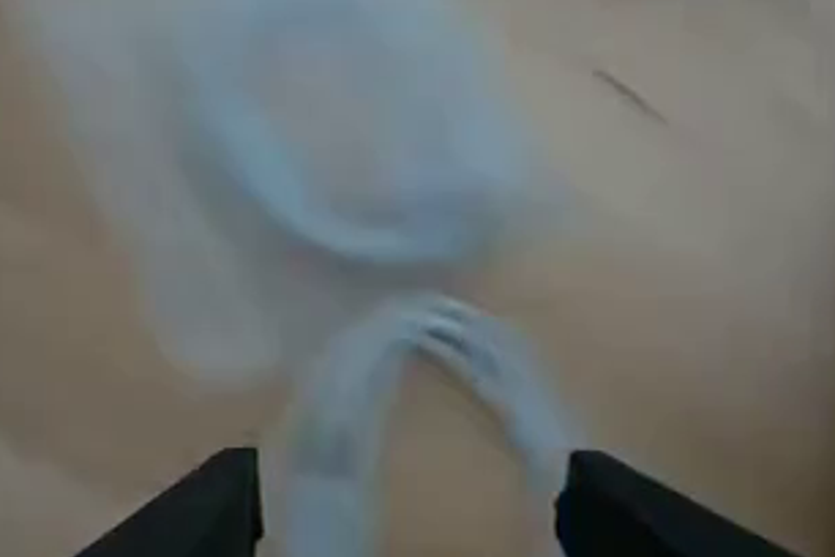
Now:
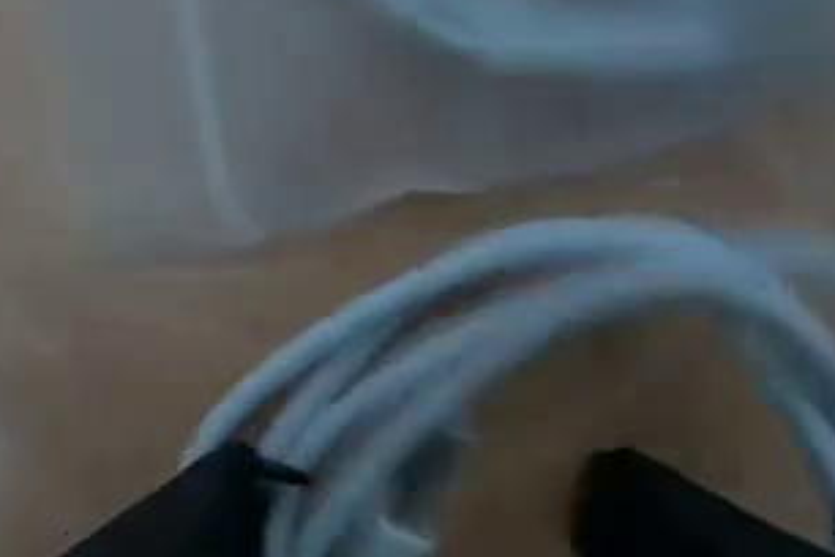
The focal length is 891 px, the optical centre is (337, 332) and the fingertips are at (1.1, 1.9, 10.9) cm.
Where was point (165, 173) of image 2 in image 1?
[215, 336]
